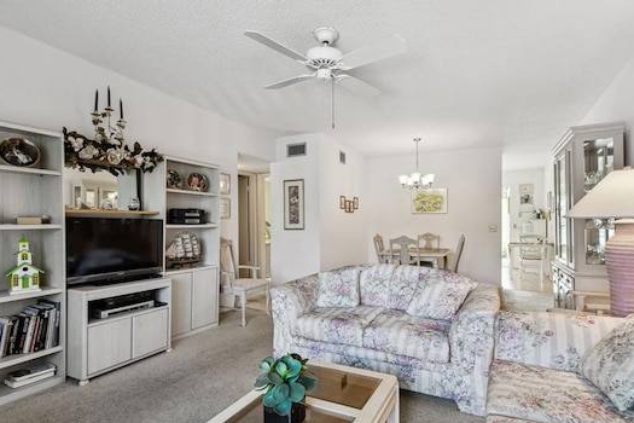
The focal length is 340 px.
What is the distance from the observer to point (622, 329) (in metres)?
1.60

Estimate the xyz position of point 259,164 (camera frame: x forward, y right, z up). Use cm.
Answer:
(587, -98, 78)

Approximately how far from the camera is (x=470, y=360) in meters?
2.12

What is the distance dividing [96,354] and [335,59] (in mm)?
2865

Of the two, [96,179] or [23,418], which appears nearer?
[23,418]

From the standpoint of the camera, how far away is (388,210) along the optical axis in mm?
7093

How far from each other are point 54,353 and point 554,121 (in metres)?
6.12

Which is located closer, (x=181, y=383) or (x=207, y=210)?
(x=181, y=383)

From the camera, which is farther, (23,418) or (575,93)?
(575,93)

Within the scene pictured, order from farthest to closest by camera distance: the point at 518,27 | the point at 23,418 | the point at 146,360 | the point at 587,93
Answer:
the point at 587,93
the point at 146,360
the point at 518,27
the point at 23,418

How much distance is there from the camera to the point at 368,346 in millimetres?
2427

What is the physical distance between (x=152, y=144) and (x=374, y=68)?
2426 mm

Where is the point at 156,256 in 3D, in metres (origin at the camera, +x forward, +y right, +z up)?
(3.41, -1.59, -0.46)

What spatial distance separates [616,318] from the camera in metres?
1.89

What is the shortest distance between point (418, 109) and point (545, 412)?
3.56m

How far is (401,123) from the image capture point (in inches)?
190

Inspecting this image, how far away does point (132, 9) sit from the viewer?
2.36 metres

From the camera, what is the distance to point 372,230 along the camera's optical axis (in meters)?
7.25

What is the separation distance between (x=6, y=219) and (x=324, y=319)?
2.52m

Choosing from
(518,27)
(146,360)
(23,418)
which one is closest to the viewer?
(23,418)

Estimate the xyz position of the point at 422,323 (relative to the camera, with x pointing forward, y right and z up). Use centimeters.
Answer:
(252, 80, -85)

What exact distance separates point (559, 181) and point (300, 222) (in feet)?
11.2

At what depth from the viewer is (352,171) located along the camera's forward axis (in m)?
6.48
